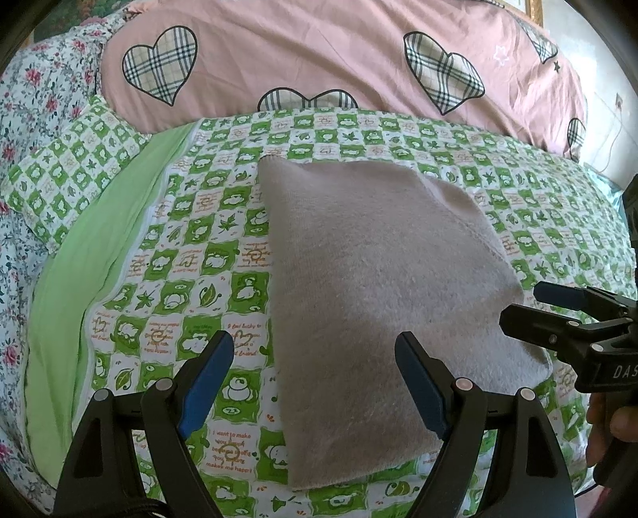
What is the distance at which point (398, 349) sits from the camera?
11.0 cm

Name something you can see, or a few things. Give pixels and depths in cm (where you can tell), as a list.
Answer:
- folded grey-beige fleece garment (383, 287): 15.7 cm
- green checked pillow (68, 175)
- plain green strip (92, 255)
- green checked bedsheet (199, 259): 25.4 cm

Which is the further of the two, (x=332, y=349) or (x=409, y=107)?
(x=409, y=107)

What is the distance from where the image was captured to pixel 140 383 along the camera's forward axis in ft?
0.540

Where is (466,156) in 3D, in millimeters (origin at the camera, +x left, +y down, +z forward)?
(-276, -201, 349)

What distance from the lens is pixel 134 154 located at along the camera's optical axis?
40.9 centimetres

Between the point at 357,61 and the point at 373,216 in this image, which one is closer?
the point at 373,216

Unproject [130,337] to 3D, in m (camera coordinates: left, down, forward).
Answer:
(0.179, 0.068, 0.185)

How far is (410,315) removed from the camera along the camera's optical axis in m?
0.150

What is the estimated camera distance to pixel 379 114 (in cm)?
40.5

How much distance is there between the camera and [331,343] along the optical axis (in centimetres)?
14.3

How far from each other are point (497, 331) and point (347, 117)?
0.423 metres

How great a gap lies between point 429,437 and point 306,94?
0.544 m

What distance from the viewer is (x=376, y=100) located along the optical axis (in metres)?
0.409

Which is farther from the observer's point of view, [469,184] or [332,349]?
[469,184]

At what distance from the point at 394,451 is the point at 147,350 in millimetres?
219

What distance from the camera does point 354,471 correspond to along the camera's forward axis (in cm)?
11.2

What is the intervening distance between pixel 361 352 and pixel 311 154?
0.310 m
